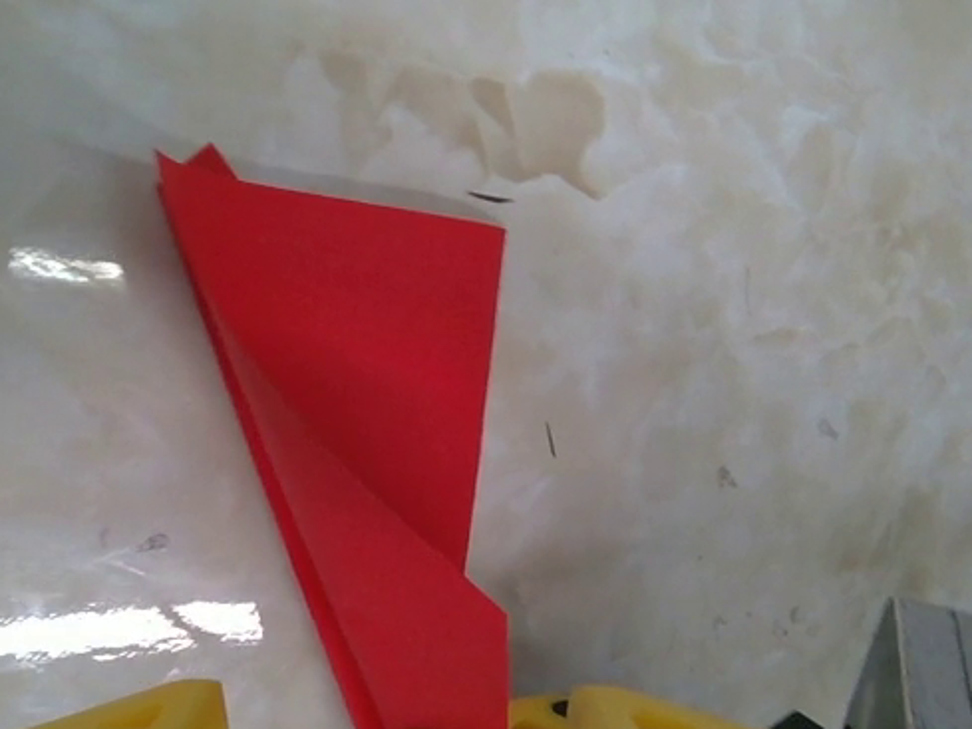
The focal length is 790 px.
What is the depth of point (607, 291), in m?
0.20
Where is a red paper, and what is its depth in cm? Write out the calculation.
Location: (346, 308)
Endpoints: (325, 196), (506, 714)
Size in the image = sqrt((506 - 325)^2 + (714 - 196)^2) = 549 px
Actual size: about 11.9 cm
Depth = focal length * actual size / size in the image = 790 * 11.9 / 549 = 17.1 cm
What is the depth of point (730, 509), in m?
0.25
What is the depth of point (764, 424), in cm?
25.1
